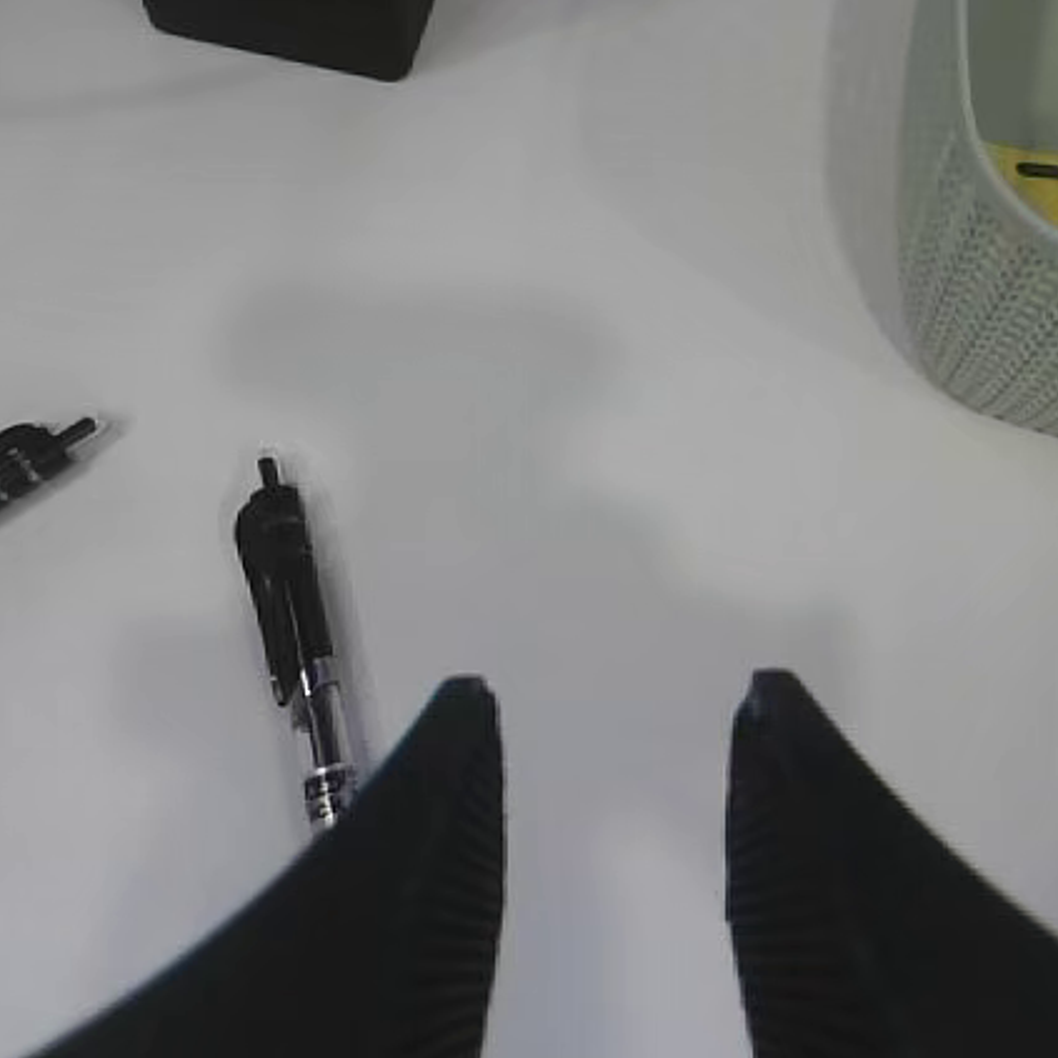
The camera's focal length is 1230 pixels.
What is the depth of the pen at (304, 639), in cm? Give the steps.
Actual span ~ 1.5 cm
Endpoints: (263, 649), (331, 634)
Apparent span = sqrt((331 - 263)**2 + (649 - 634)**2) = 70 px
Depth = focal length * actual span / apparent span = 1230 * 1.5 / 70 = 26.4 cm
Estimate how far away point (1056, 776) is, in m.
0.274
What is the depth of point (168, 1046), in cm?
6.3
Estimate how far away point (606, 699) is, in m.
0.276
